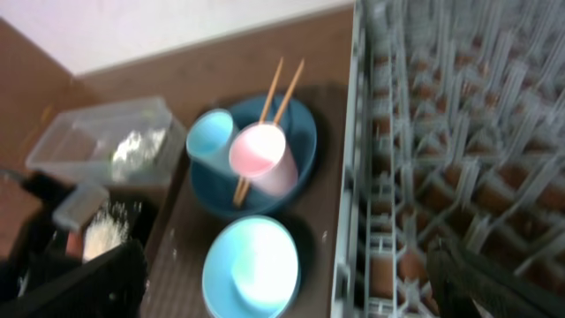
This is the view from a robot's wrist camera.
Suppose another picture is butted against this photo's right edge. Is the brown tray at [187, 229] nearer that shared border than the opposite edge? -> No
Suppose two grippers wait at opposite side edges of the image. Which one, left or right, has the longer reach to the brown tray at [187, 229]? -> Right
